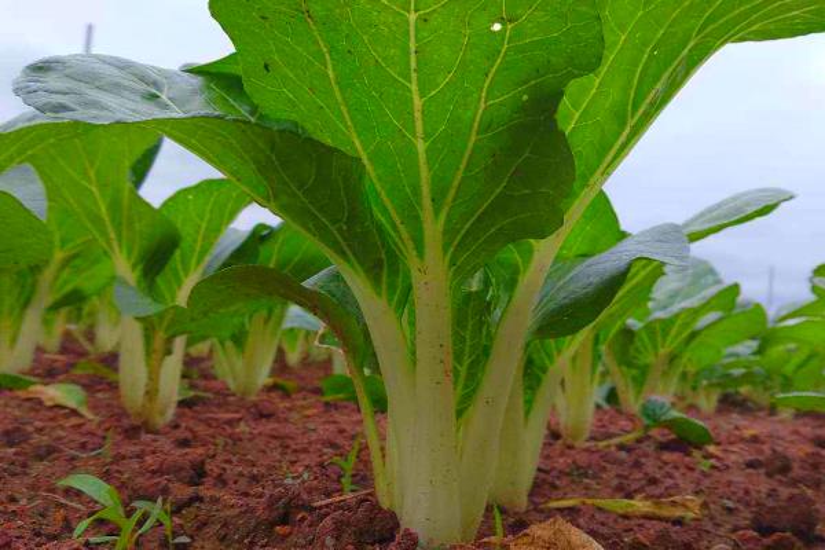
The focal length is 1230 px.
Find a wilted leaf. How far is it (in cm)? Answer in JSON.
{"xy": [640, 506], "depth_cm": 53.5}
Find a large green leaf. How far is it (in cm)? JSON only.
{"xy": [227, 146], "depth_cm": 42.6}
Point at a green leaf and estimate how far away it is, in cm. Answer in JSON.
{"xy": [264, 296], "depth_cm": 48.9}
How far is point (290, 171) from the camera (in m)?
0.43
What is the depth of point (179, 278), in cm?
67.9
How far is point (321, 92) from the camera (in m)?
0.41
